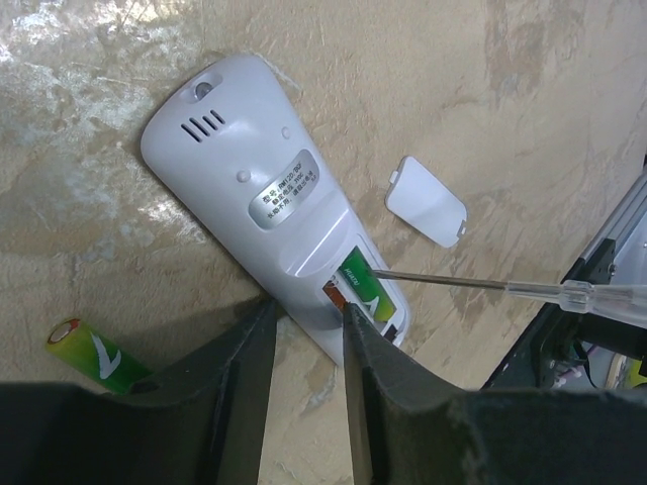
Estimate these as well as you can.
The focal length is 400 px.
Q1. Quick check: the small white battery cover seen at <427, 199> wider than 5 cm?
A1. nope

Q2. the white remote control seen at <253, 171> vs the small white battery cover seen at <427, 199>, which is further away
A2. the small white battery cover

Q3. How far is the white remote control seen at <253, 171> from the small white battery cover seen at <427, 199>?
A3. 11 cm

